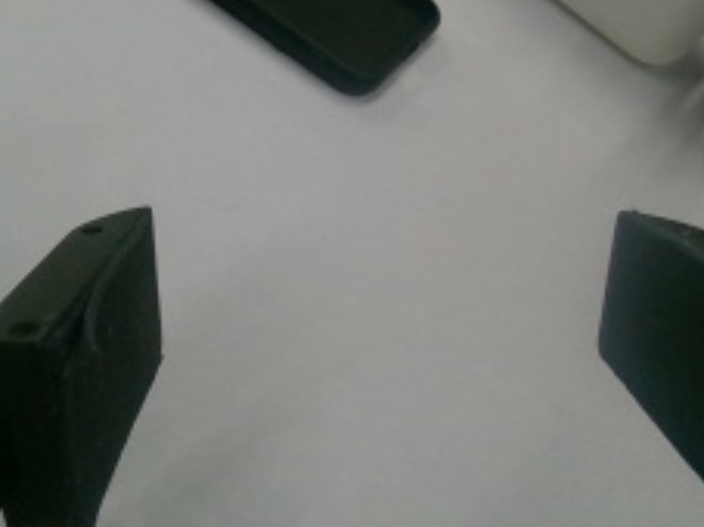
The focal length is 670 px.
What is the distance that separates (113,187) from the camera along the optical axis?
0.188 meters

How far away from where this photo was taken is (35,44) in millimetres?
206

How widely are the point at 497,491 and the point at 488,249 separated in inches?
3.22

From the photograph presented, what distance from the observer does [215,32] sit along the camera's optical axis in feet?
0.791

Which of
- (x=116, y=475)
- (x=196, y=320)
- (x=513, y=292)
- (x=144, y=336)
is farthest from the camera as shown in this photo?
(x=513, y=292)

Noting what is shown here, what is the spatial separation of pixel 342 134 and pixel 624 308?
14.7cm

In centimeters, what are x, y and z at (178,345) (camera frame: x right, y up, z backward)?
(-4.4, -2.1, -16.9)

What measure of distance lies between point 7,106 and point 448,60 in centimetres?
17.5

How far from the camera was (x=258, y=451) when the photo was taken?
6.41 inches

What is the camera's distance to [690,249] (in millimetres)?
90

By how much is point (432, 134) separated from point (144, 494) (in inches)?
6.45

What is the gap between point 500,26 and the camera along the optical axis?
12.41 inches

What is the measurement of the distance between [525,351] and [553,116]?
12.3 centimetres

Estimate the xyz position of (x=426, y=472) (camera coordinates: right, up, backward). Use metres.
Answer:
(0.019, -0.054, -0.177)

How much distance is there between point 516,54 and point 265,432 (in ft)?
0.719

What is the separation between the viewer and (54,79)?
20.1 centimetres

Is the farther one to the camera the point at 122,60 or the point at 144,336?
the point at 122,60

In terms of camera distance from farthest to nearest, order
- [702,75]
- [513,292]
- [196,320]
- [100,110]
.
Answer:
1. [702,75]
2. [513,292]
3. [100,110]
4. [196,320]

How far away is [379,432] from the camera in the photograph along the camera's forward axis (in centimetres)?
17.8

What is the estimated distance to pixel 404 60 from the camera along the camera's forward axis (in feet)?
0.870

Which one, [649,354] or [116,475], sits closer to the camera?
[649,354]

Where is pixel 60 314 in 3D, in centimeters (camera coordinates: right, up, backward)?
(-3.1, -0.5, -6.9)

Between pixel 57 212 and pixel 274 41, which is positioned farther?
pixel 274 41
